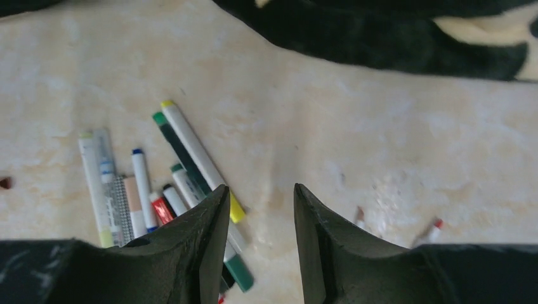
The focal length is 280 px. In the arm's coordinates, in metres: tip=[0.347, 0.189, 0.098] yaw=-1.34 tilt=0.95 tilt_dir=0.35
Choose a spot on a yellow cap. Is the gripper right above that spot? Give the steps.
Yellow cap: at (238, 215)
Going straight down, the gripper lands at: (280, 185)
Offset right in the image: about -0.036 m
Offset up in the image: about -0.025 m
Image right, in the arm's axes = (cos(yaw), sin(yaw)) = (cos(-1.34), sin(-1.34)) = (0.229, -0.973)
Image up, in the arm's axes = (-sin(yaw), cos(yaw)) = (0.973, 0.229)
Move = offset right * image right + offset up * image up = -0.036 * (0.229, -0.973) + (-0.025) * (0.973, 0.229) = (-0.033, 0.029) m
Goal = tip + move = (0.347, 0.189) + (-0.033, 0.029) = (0.314, 0.218) m
Distance to move = sqrt((-0.033)^2 + 0.029^2) = 0.044 m
Lined up (within 0.02 m)? 0.044 >= 0.02, so no
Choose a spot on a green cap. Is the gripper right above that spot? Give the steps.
Green cap: at (159, 118)
Going straight down, the gripper lands at: (280, 185)
Offset right in the image: about -0.107 m
Offset up in the image: about 0.058 m
Image right, in the arm's axes = (cos(yaw), sin(yaw)) = (cos(-1.34), sin(-1.34)) = (0.229, -0.973)
Image up, in the arm's axes = (-sin(yaw), cos(yaw)) = (0.973, 0.229)
Move = offset right * image right + offset up * image up = -0.107 * (0.229, -0.973) + 0.058 * (0.973, 0.229) = (0.032, 0.117) m
Goal = tip + move = (0.347, 0.189) + (0.032, 0.117) = (0.379, 0.306) m
Distance to move = sqrt(0.032^2 + 0.117^2) = 0.121 m
Lined up (within 0.02 m)? 0.121 >= 0.02, so no
